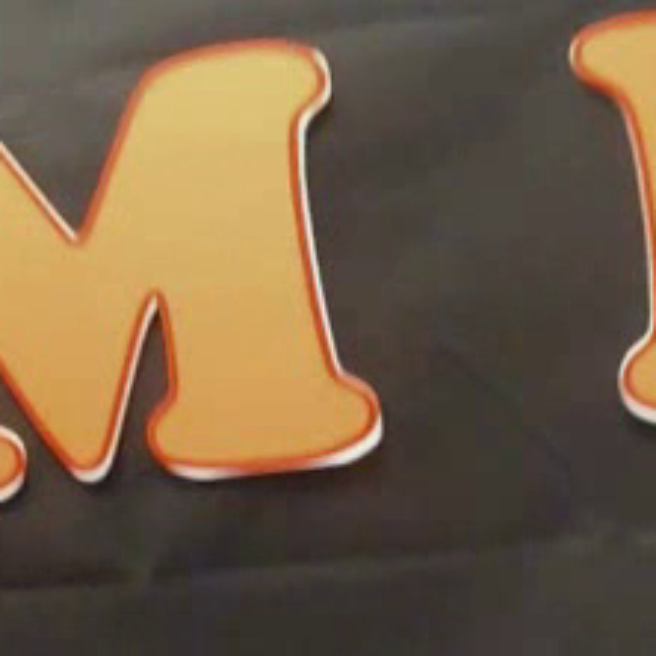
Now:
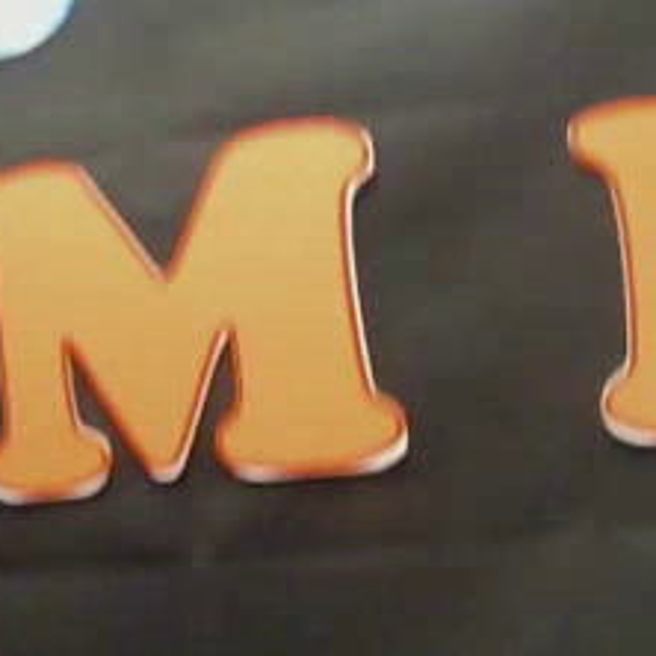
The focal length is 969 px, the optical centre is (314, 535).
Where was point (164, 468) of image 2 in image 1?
[88, 466]
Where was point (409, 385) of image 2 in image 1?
[380, 360]
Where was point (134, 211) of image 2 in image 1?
[40, 159]
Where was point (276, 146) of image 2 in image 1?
[210, 73]
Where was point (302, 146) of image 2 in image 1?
[243, 72]
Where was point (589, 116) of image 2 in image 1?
[596, 30]
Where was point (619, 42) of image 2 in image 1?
out of view
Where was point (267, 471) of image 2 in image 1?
[212, 467]
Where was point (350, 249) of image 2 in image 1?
[303, 195]
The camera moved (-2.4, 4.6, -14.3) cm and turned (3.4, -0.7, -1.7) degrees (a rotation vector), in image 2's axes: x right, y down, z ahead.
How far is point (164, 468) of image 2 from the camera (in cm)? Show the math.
Same point in image 1: (88, 466)
Lens distortion: too large to triangulate
Depth ≈ 86.6 cm
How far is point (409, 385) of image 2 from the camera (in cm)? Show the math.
Same point in image 1: (380, 360)
Lens distortion: too large to triangulate
Depth ≈ 82.5 cm
